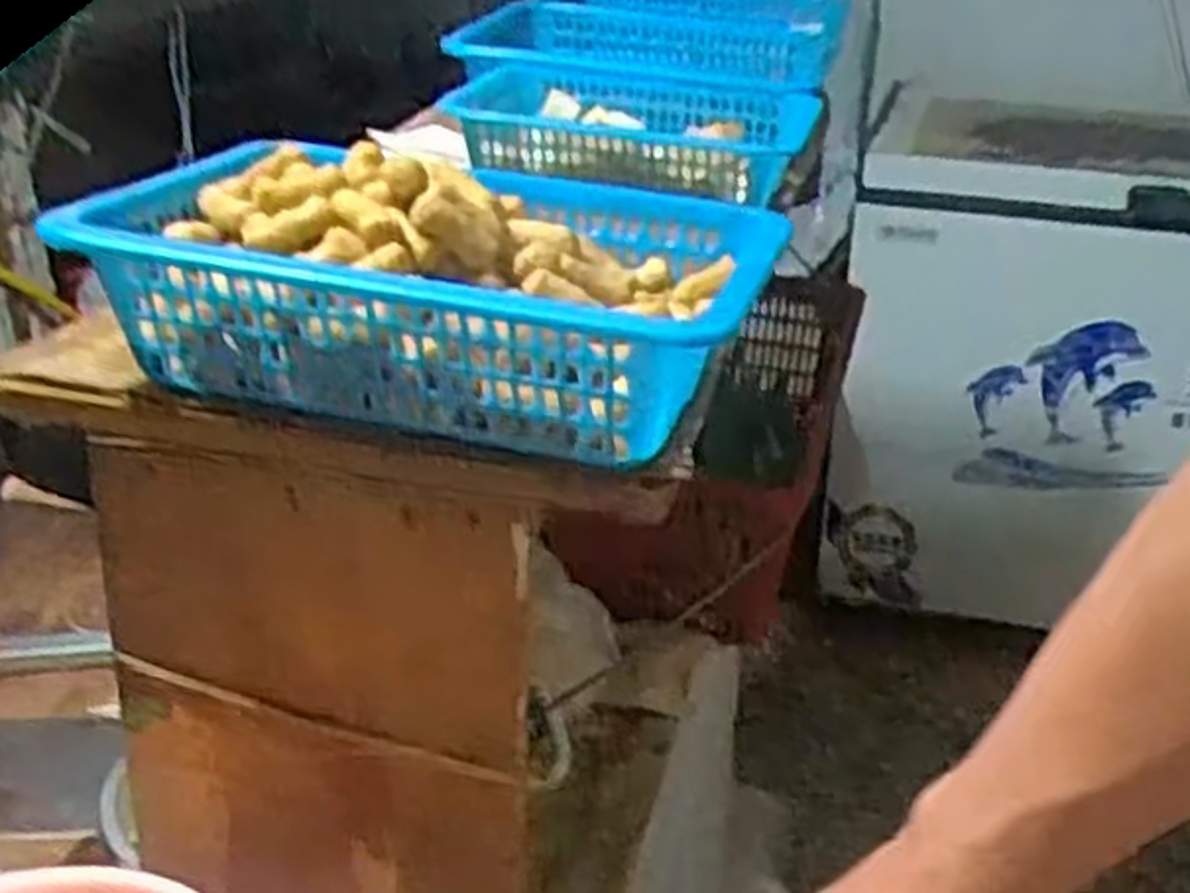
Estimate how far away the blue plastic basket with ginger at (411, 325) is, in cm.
60.6
